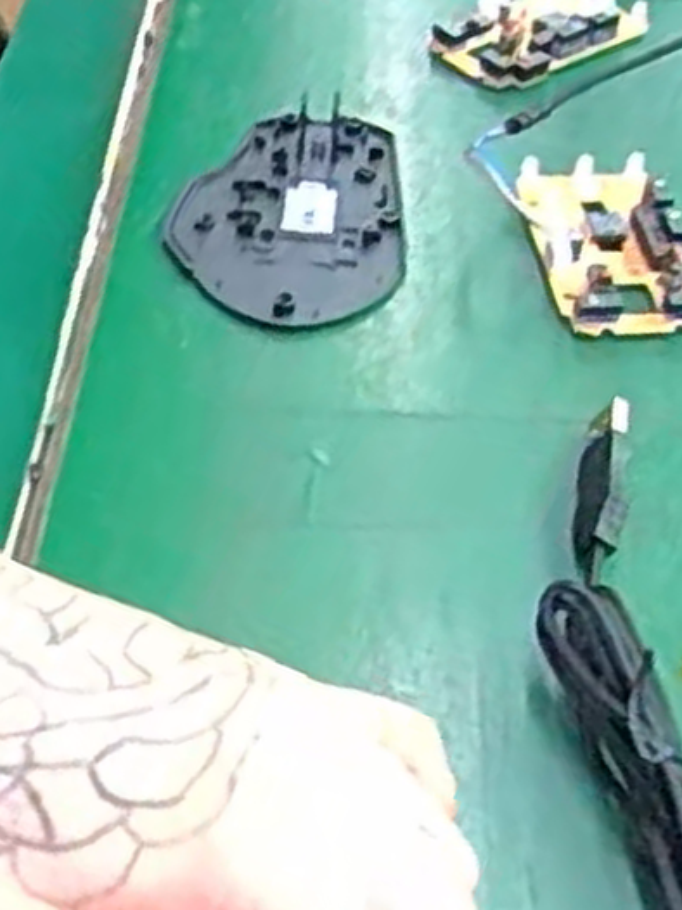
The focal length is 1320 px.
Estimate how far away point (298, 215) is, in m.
0.420
